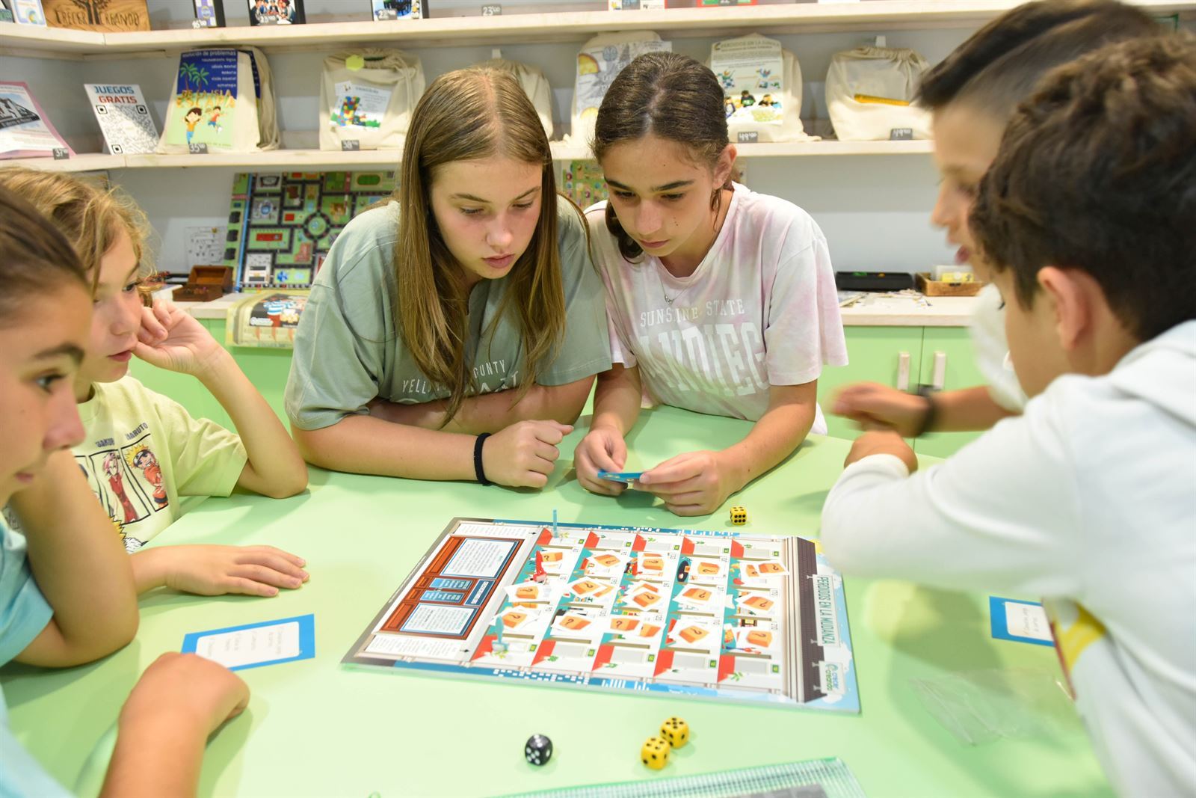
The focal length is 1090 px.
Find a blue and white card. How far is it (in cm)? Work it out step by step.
Location: (256, 642)
Edge pixels: (183, 650), (315, 636)
Size in pixels = √((315 − 183)² + (650 − 636)²) = 133 px
Actual size ≈ 10.5 cm
Depth = focal length × actual size ÷ size in pixels = 1090 × 10.5 ÷ 133 = 86.1 cm
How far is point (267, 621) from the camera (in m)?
0.89
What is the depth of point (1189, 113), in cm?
66.1
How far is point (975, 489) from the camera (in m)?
0.69
